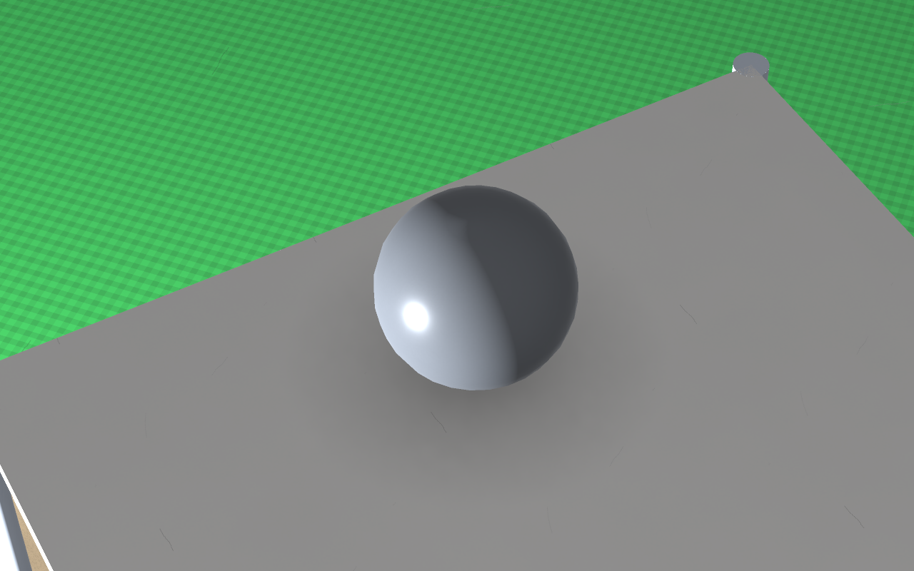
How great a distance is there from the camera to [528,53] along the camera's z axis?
64.36 inches

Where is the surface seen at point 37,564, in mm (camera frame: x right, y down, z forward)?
(-246, 163, 1261)

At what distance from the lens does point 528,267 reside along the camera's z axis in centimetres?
67.2

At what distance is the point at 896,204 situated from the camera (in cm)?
152.4

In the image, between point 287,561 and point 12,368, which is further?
point 12,368

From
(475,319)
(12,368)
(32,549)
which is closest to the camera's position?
(475,319)

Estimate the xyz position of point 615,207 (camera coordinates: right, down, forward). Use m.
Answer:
(0.057, -0.028, 0.771)

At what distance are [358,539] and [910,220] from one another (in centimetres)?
91.7

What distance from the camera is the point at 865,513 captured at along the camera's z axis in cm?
68.0

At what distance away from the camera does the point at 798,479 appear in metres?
0.69

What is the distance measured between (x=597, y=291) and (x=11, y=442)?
20.4cm

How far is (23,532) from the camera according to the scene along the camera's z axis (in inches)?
48.87

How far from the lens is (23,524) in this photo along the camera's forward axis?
123.4cm

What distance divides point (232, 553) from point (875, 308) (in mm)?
236

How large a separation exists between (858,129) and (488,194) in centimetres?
93.7

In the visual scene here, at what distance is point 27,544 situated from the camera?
1.25 metres

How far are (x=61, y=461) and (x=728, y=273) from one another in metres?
0.24

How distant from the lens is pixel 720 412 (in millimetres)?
708

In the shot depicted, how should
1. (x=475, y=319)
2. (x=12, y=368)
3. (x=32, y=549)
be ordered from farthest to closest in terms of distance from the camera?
1. (x=32, y=549)
2. (x=12, y=368)
3. (x=475, y=319)

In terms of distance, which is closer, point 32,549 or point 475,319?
point 475,319

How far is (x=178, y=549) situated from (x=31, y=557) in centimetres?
61.2

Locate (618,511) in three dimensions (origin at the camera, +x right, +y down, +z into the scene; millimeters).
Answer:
(51, 72, 682)
